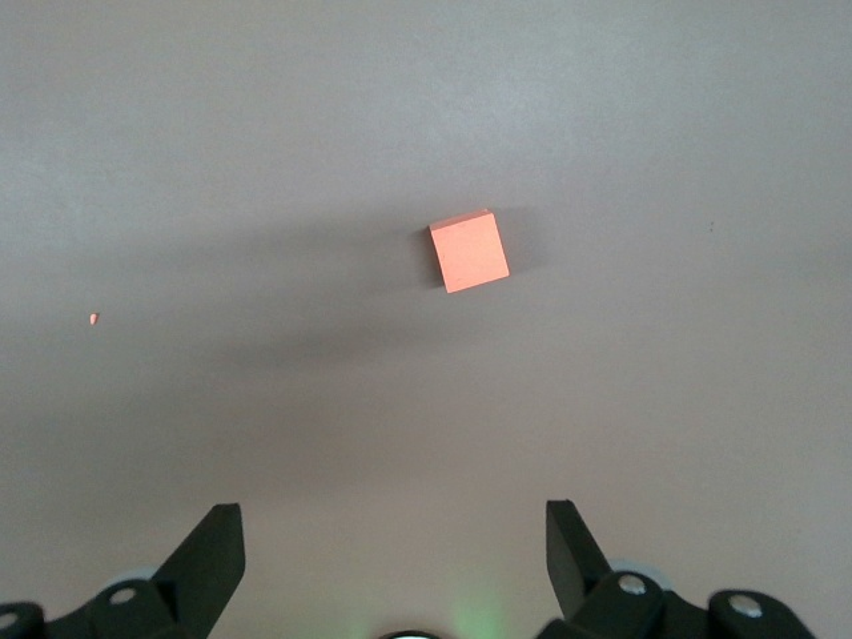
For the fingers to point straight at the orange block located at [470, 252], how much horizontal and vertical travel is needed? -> right 0.051 metres; up 0.087 metres
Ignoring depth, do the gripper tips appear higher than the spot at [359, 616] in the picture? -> yes
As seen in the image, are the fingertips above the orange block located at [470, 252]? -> no
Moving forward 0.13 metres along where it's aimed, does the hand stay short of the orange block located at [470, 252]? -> yes
